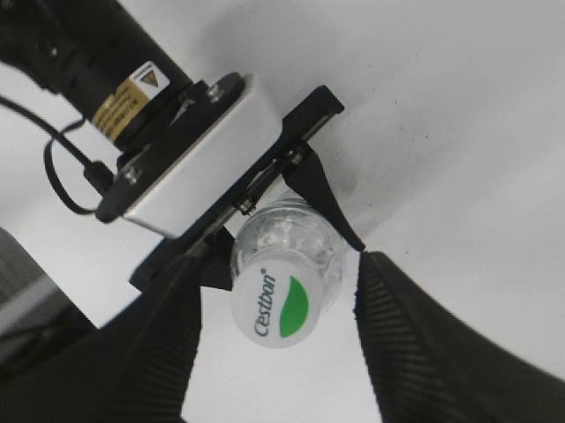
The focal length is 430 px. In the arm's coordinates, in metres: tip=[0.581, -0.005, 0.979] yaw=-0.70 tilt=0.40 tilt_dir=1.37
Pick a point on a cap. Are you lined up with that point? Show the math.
Cap: at (275, 306)
Going straight down, the gripper lands at: (301, 251)
Gap right in the picture ≈ -0.009 m
Gap up in the picture ≈ -0.020 m
Picture right, in the arm's axes = (cos(yaw), sin(yaw)) = (cos(-0.70), sin(-0.70)) = (0.765, -0.644)
Picture up, in the arm's axes = (-sin(yaw), cos(yaw)) = (0.644, 0.765)
Move = gap right × picture right + gap up × picture up = -0.009 × (0.765, -0.644) + (-0.020) × (0.644, 0.765) = (-0.020, -0.010) m
Goal = tip + move = (0.581, -0.005) + (-0.020, -0.010) = (0.561, -0.015) m
Length of the move = √((-0.020)² + (-0.010)²) = 0.022 m
Lined up (within 0.02 m)? 0.022 ≥ 0.02, so no
